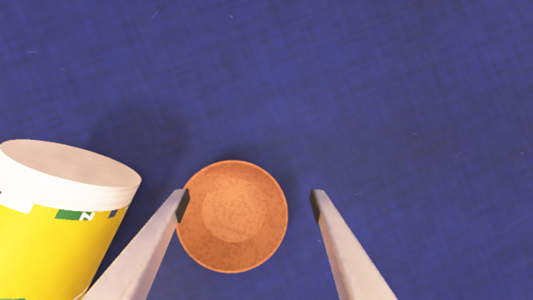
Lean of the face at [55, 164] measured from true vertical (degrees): 0
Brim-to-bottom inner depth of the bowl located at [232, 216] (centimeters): 1.7
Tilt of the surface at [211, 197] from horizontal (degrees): 1
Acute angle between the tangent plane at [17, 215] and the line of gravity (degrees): 81
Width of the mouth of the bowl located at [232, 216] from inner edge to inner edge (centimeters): 7.8
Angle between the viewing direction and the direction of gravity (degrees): 4
